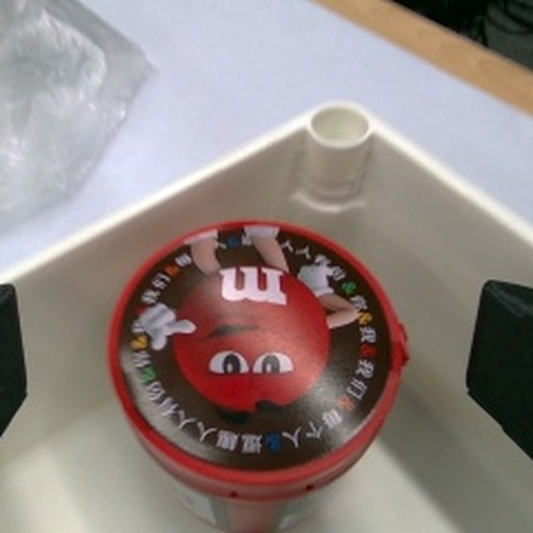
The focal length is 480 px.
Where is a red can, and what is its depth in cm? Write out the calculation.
Pixel: (258, 349)
Edges: (150, 260), (353, 462)
Apparent size = √((353 − 150)² + (462 − 260)²) = 286 px
Real size ≈ 6.3 cm
Distance = focal length × real size ÷ apparent size = 480 × 6.3 ÷ 286 = 10.6 cm
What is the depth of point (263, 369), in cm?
10.1
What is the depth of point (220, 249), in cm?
12.1
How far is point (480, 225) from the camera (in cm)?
11.9
